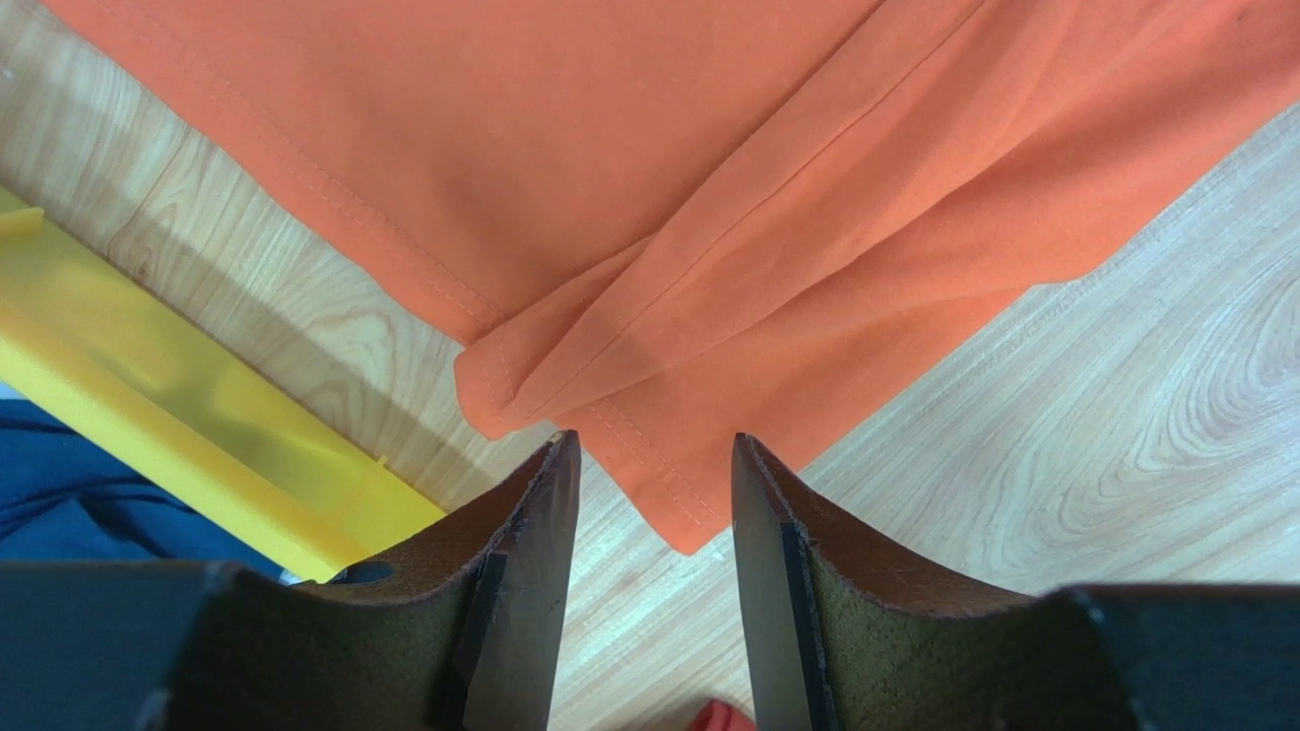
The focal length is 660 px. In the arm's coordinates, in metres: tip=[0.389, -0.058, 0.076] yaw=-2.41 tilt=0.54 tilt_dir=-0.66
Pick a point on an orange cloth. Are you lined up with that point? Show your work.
Orange cloth: pixel (711, 201)
Where the gripper would land: (678, 369)
Gap right in the image ≈ 0.009 m
Gap up in the image ≈ 0.051 m
Image right, in the arm's axes = (cos(yaw), sin(yaw)) = (cos(-2.41), sin(-2.41)) = (-0.744, -0.668)
Image up, in the arm's axes = (-sin(yaw), cos(yaw)) = (0.668, -0.744)
Move = gap right * image right + gap up * image up = 0.009 * (-0.744, -0.668) + 0.051 * (0.668, -0.744) = (0.027, -0.044) m
New position = tip + move = (0.389, -0.058) + (0.027, -0.044) = (0.416, -0.102) m
Length of the move = sqrt(0.027^2 + (-0.044)^2) = 0.052 m
Lined up (within 0.02 m)? 0.052 >= 0.02, so no
